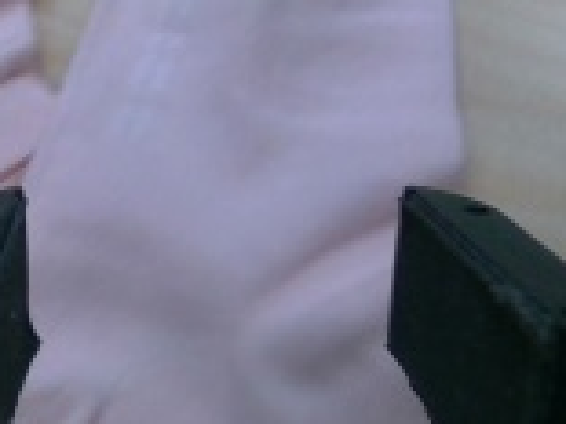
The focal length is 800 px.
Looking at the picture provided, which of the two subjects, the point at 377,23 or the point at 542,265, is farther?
the point at 377,23

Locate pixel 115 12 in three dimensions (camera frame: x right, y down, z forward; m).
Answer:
(-0.037, -0.044, 0.172)

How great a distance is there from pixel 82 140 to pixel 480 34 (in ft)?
0.292

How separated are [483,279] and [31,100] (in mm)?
109

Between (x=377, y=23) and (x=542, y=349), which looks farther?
(x=377, y=23)

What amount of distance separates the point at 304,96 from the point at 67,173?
5.1 centimetres

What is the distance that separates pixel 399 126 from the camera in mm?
164

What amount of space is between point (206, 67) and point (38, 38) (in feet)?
0.125

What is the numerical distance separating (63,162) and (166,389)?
0.163ft

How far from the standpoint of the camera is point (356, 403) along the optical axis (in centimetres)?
13.5

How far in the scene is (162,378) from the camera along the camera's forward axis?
0.132 meters

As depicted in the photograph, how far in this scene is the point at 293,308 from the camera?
5.58 inches

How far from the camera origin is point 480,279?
82 millimetres

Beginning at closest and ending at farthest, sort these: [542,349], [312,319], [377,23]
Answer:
[542,349], [312,319], [377,23]

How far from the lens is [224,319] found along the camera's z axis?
0.454 ft

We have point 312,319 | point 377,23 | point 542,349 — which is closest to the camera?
point 542,349

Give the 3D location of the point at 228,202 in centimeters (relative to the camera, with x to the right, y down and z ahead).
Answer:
(-1.1, -0.2, 14.9)

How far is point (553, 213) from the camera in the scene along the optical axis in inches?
6.24

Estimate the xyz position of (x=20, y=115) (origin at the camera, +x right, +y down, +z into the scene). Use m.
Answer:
(-0.054, -0.020, 0.156)

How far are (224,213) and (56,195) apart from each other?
0.105 feet

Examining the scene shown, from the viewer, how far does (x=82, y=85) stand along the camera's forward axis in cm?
16.1

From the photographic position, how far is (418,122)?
16.6cm
